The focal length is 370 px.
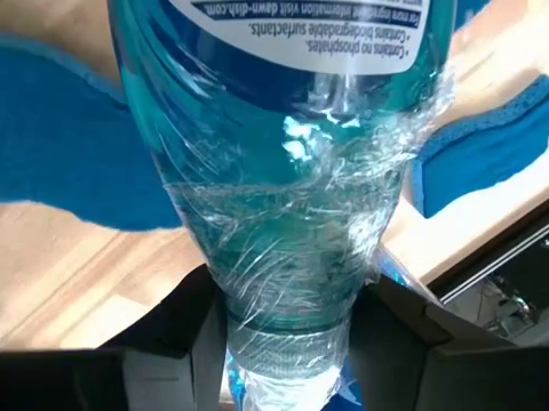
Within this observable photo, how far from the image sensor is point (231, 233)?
0.066m

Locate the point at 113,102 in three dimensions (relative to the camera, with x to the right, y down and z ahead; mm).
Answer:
(-59, -38, 131)

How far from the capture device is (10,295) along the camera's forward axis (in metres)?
0.184

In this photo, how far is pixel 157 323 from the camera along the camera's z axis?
0.064 meters

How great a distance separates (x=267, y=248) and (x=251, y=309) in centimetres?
1.6

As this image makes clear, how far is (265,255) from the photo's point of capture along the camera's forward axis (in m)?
0.067

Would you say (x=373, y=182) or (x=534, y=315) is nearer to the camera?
(x=373, y=182)

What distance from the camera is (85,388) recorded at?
34 millimetres

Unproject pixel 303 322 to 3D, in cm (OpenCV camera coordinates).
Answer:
(0.6, 2.4, 7.6)

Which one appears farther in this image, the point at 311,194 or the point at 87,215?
the point at 87,215

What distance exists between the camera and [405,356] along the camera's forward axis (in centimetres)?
6.6

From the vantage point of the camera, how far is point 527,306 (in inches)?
88.42

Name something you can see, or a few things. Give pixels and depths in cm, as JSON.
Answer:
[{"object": "soap bottle", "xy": [278, 148], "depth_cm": 5.8}]

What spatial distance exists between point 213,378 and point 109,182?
0.103 metres

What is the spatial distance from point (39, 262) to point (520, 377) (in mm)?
200

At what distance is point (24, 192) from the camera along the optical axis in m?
0.137

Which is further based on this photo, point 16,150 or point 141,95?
point 16,150

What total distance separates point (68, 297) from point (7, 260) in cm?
4.2
